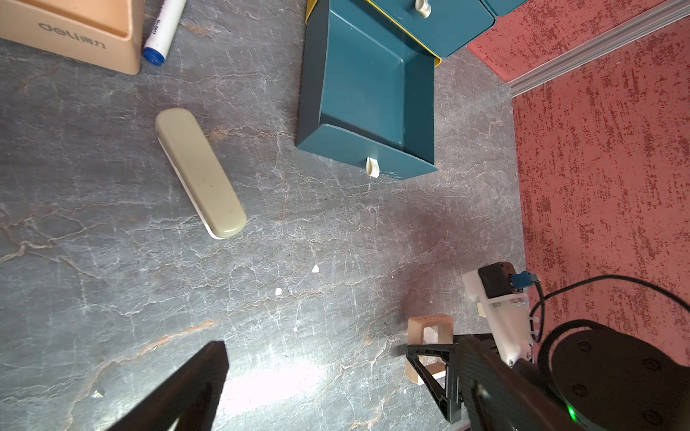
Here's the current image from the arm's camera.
What is the true 3D distance from pixel <266, 202> to pixel <134, 72>? About 14.9 centimetres, straight-line.
What is the true 3D distance from pixel <394, 407> to pixel <528, 257>? About 57.6 centimetres, straight-line.
What is the true 3D distance from pixel <423, 389> to pixel <210, 243>? About 35.7 centimetres, straight-line.
